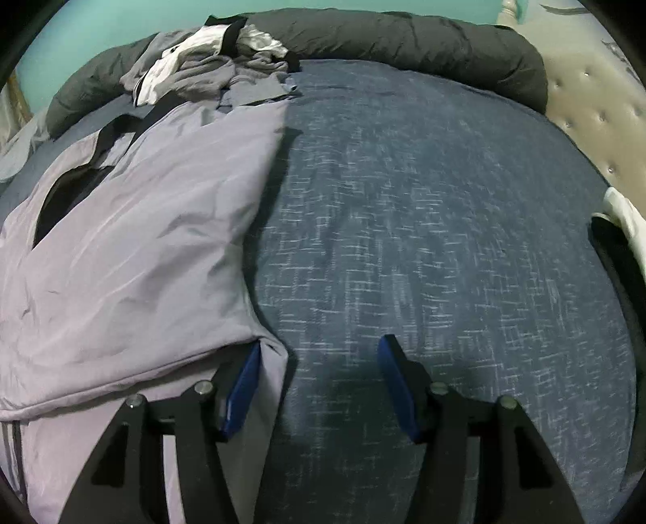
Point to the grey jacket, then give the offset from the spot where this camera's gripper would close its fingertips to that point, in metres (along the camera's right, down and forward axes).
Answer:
[133, 258], offset (-0.116, -0.048, -0.010)

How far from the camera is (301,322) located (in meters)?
0.130

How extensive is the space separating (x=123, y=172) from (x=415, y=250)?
11.08 inches

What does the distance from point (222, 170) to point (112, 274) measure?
0.104 meters

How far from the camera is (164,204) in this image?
0.142m

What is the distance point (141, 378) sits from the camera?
8.7 cm

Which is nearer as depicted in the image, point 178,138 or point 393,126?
point 178,138

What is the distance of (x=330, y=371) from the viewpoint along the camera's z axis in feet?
0.385

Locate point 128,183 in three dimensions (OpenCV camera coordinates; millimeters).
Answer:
(-178, -87, 164)

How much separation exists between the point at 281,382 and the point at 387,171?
18.3cm

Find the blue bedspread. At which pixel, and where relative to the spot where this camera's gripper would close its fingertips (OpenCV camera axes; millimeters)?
[444, 225], offset (90, -75, 38)

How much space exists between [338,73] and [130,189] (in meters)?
0.449

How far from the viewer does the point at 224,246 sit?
4.77 inches

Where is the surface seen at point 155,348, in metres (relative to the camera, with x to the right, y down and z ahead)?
(-0.075, 0.032, 0.090)

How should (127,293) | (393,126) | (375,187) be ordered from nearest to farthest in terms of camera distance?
(127,293) → (375,187) → (393,126)

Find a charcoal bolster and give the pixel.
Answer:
[403, 36]

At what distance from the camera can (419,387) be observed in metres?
0.078

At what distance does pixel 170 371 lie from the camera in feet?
0.317

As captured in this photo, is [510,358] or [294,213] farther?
[294,213]

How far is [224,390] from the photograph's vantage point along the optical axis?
7.5cm
